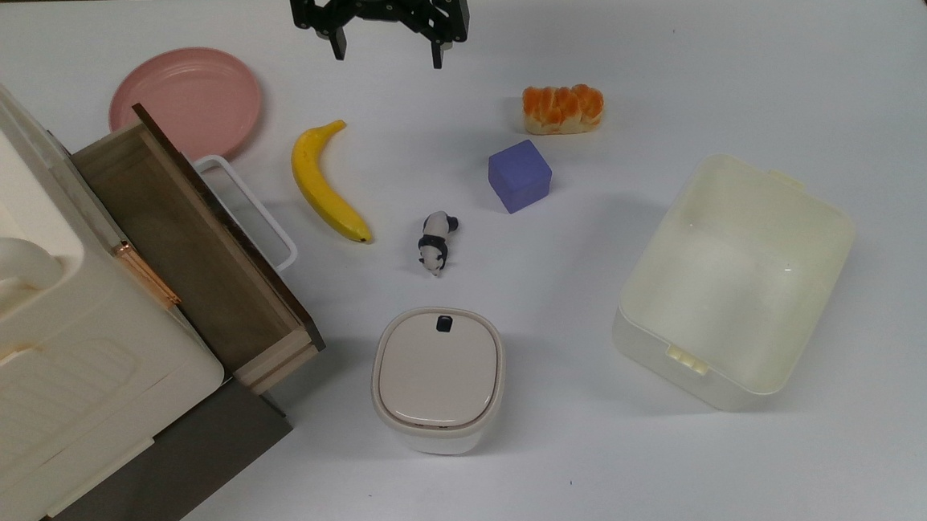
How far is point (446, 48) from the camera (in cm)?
65.8
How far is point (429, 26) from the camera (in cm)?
62.4
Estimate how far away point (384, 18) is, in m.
0.62
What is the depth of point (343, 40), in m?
0.68
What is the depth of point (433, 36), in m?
0.64
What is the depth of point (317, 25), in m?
0.64
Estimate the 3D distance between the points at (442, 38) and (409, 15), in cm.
4.0
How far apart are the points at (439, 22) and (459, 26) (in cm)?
3.0
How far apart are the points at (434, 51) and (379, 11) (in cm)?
6.5
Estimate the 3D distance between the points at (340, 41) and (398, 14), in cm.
9.1
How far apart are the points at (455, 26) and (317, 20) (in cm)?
12.5
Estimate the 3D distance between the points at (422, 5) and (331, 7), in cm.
8.5
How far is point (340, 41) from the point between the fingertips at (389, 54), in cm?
4.8
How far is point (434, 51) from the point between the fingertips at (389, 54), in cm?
5.4
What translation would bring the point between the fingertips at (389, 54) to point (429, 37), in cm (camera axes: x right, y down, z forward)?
4.3, -0.1, -4.9
